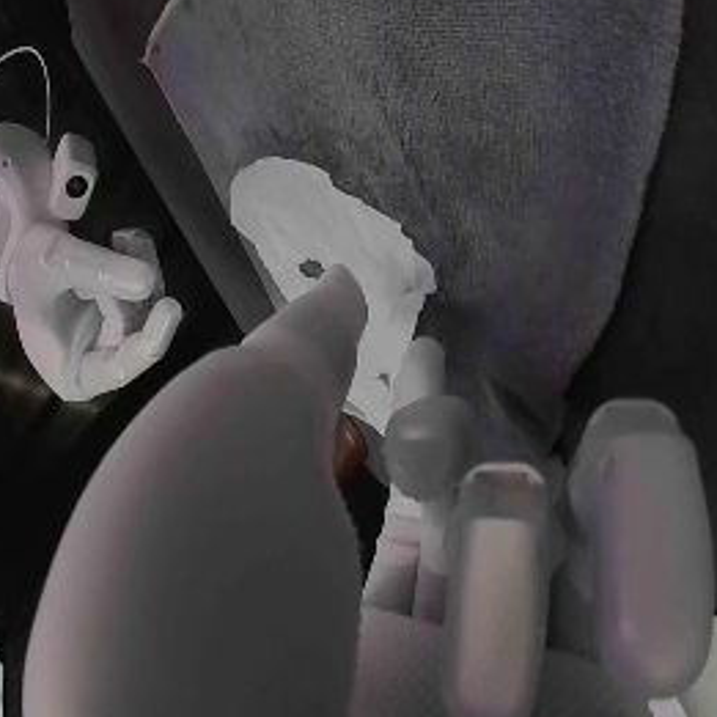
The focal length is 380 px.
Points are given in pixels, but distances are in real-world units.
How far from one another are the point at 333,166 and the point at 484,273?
75 millimetres

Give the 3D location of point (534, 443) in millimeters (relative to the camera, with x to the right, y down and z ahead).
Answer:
(73, 26, 142)

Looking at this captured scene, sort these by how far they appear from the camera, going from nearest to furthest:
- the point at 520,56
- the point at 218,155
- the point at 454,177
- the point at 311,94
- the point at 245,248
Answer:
1. the point at 520,56
2. the point at 454,177
3. the point at 311,94
4. the point at 218,155
5. the point at 245,248

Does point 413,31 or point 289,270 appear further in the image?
point 289,270

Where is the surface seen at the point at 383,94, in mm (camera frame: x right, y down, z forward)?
(8, -68, 111)

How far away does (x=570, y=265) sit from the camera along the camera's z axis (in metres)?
0.092

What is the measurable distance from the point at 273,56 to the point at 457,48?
89mm

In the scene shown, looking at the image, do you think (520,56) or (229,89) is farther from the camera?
(229,89)

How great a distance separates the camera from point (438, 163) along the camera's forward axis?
4.38 inches

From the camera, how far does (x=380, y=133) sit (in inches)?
4.82

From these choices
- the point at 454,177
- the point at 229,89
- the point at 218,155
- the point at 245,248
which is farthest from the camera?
the point at 245,248

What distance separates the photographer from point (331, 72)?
0.121m

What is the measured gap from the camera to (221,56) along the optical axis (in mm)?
164

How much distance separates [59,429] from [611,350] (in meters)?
1.384

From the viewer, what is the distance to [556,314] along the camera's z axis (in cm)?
10.4

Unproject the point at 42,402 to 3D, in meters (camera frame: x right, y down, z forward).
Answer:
(-1.005, 0.068, 0.916)

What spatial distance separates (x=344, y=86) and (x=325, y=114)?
0.018 m

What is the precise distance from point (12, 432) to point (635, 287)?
1.443m

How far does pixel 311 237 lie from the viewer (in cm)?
20.7

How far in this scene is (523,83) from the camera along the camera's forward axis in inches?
2.96

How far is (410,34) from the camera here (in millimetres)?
89

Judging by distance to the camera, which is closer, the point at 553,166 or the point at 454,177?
the point at 553,166

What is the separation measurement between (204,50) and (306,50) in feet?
0.304
